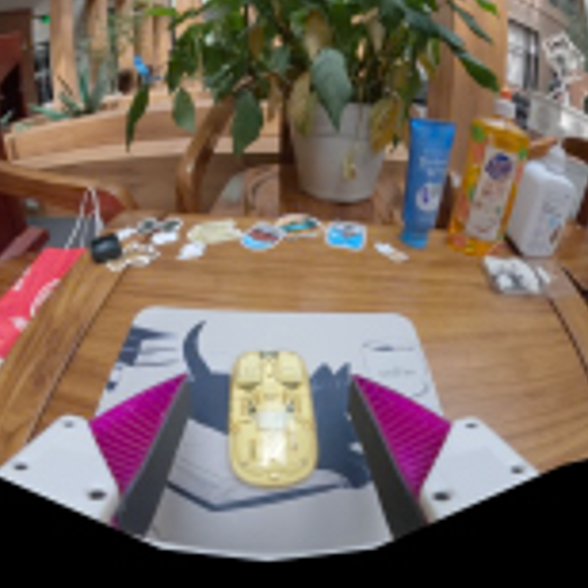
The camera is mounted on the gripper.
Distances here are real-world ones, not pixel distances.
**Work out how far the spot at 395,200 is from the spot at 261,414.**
0.79 m

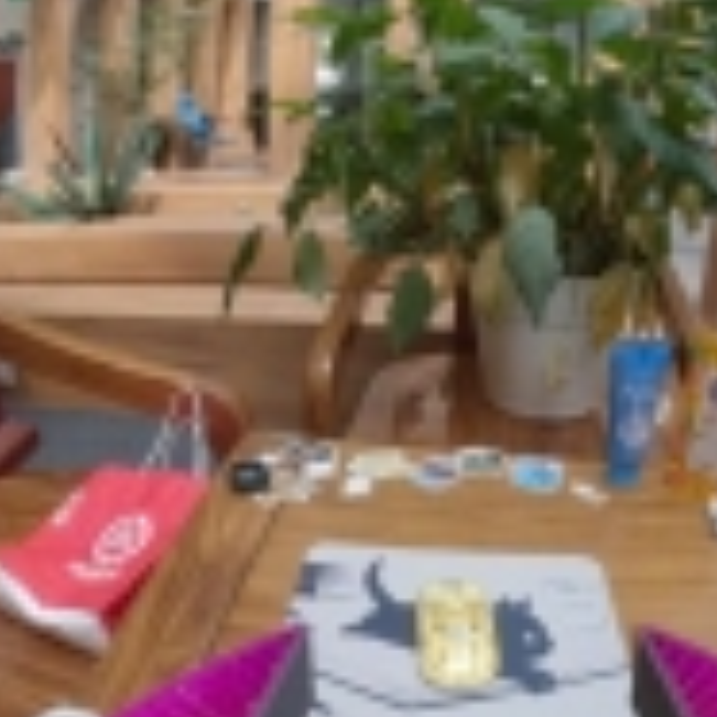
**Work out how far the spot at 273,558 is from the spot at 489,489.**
0.23 m

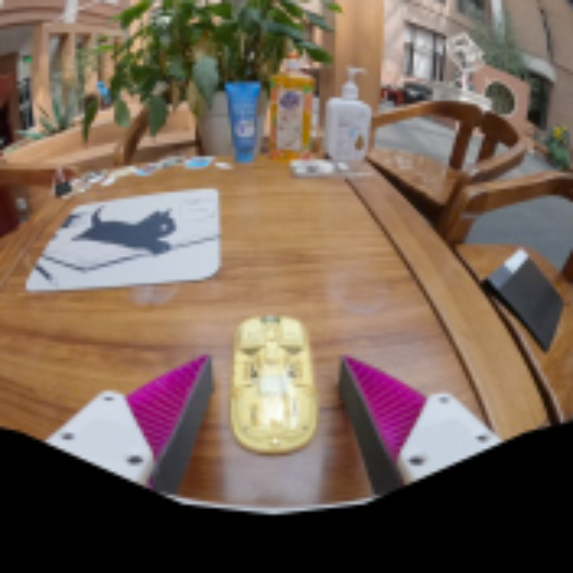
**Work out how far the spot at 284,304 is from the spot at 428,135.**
4.42 m

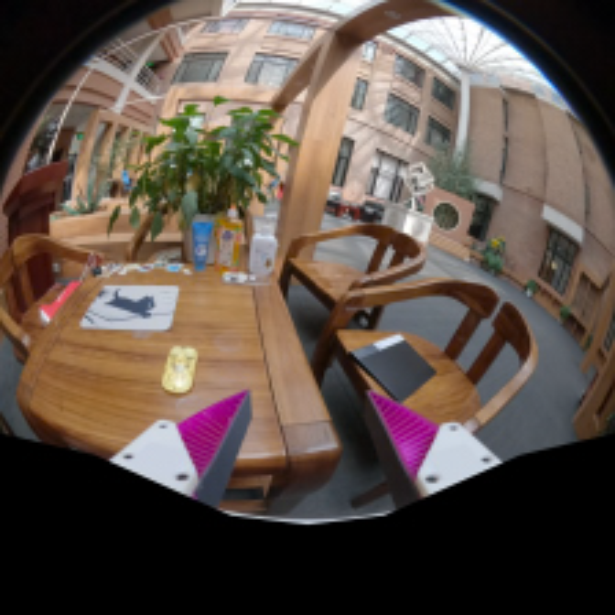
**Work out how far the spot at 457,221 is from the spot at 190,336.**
7.98 m

